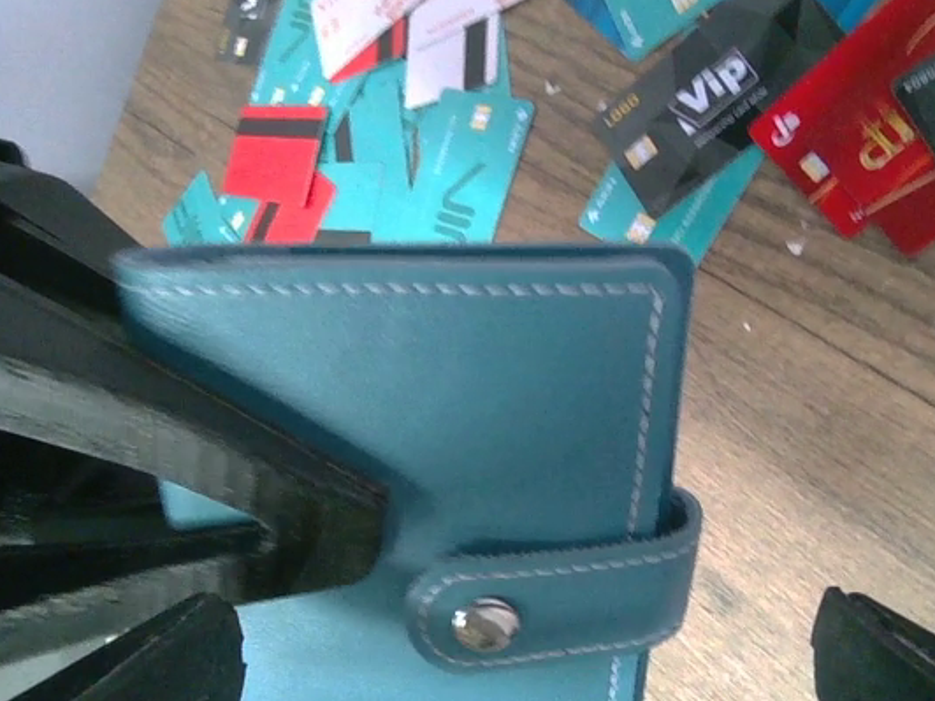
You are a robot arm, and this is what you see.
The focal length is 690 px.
<question>From the wrist camera's view, if the gripper slides right, is it moving toward or away from the red card at pixel x=278, y=141?
[A] away from [B] toward</question>
<answer>A</answer>
<question>A graduated filter darkens the photo progressively toward its bottom edge. Which of the red card at pixel x=278, y=141 or the white card at pixel x=364, y=0 gets darkened more?
[A] the red card [B] the white card</question>
<answer>A</answer>
